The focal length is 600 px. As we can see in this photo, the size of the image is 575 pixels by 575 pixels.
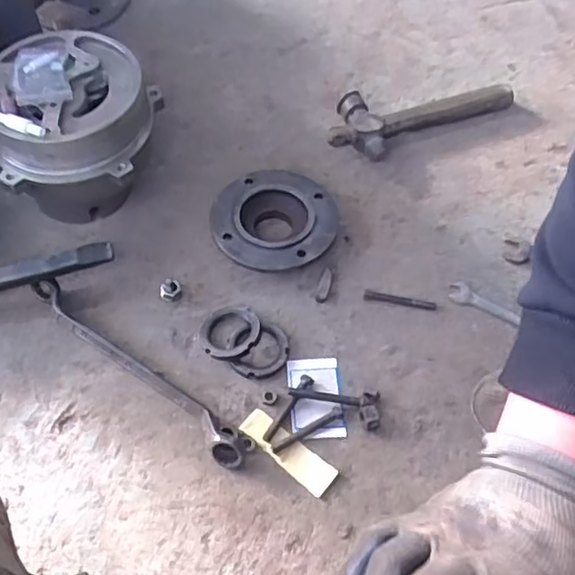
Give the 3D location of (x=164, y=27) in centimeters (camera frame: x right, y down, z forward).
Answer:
(-19.9, -41.7, 98.1)

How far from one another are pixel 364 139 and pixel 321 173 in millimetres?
73

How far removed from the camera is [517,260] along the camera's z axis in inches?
29.64

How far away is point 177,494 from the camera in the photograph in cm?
58.2

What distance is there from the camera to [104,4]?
97.5 centimetres

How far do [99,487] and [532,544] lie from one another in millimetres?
431

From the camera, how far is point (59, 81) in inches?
26.27

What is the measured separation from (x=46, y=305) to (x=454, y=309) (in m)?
0.483

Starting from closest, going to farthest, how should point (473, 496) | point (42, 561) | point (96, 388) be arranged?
1. point (473, 496)
2. point (42, 561)
3. point (96, 388)

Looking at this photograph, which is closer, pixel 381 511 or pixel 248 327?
pixel 381 511

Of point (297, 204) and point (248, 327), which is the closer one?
point (248, 327)

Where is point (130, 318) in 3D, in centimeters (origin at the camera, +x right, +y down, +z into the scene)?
(-18.5, 3.6, 69.3)

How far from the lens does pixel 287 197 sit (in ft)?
2.475

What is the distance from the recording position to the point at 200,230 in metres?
0.759

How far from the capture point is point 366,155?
32.53 inches

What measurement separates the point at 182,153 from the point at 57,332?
31.2 cm

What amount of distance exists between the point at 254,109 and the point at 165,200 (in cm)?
20.3

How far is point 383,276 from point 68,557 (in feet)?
1.518

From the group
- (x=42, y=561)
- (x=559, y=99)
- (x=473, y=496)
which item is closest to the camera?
(x=473, y=496)

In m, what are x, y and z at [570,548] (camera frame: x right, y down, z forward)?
(0.140, 0.130, 0.298)

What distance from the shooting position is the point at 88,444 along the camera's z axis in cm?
60.9

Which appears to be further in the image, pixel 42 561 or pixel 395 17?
pixel 395 17

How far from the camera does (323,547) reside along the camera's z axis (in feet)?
1.850
